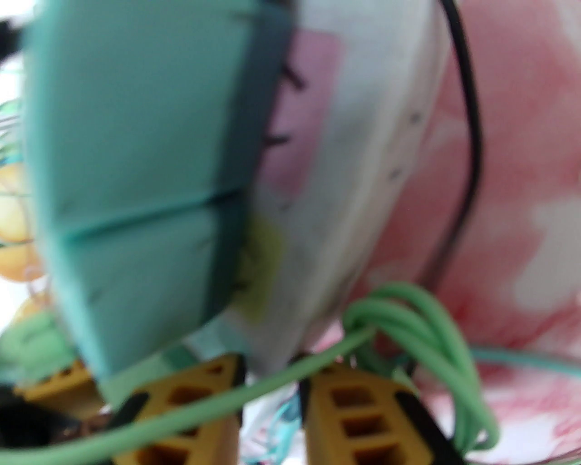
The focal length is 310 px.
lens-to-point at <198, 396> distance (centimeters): 6.9
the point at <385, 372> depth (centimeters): 7.4
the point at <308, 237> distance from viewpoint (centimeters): 6.2
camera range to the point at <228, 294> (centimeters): 8.1
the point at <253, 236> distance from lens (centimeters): 7.1
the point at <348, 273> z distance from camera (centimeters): 7.2
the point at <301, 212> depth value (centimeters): 6.1
